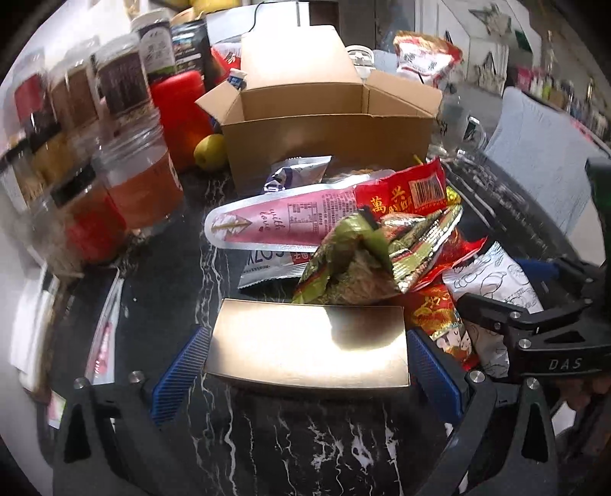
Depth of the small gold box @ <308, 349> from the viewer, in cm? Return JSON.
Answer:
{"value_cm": 10.3}
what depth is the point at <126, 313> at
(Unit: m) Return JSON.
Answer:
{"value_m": 0.160}
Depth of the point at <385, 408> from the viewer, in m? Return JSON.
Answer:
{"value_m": 0.113}
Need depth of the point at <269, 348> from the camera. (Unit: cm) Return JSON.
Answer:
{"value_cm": 10.4}
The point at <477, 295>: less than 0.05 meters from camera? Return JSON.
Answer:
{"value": false}
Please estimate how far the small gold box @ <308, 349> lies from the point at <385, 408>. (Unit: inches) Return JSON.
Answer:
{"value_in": 2.6}
